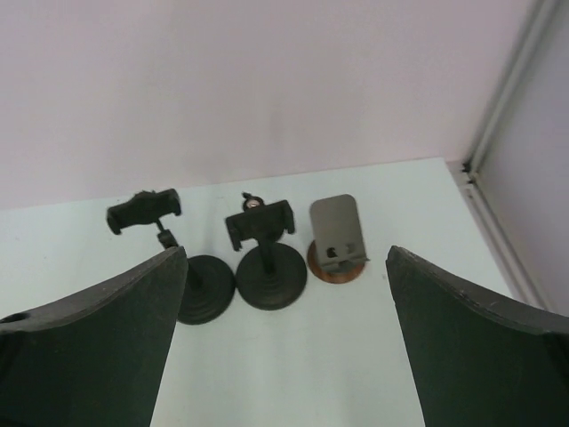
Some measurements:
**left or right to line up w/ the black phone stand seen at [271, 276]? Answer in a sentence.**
Compared with the jaws, the black phone stand seen at [271, 276] is off to the left.

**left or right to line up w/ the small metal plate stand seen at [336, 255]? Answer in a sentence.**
Compared with the jaws, the small metal plate stand seen at [336, 255] is off to the right.

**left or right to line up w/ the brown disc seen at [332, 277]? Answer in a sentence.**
Compared with the jaws, the brown disc seen at [332, 277] is off to the right.

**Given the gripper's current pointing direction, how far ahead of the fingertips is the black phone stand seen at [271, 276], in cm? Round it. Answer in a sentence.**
Measured along the approach axis, the fingertips are short of the black phone stand seen at [271, 276] by 18 centimeters.

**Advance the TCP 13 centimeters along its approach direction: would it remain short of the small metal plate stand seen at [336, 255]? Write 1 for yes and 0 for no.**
1

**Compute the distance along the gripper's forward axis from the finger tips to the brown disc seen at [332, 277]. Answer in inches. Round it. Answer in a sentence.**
In the pointing direction, the distance still to close between the jaws and the brown disc seen at [332, 277] is 7 inches.

